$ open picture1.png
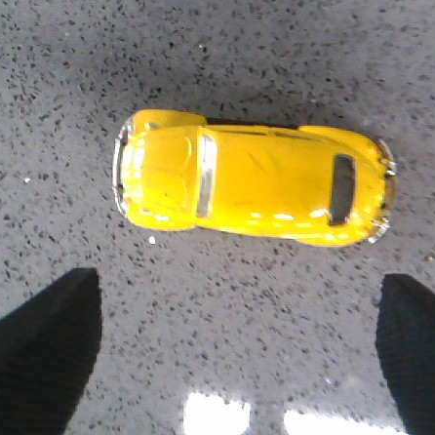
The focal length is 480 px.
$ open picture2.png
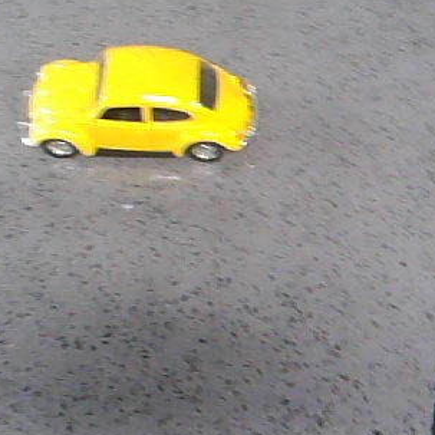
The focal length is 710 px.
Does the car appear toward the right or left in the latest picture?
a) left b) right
a) left

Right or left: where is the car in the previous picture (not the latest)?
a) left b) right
b) right

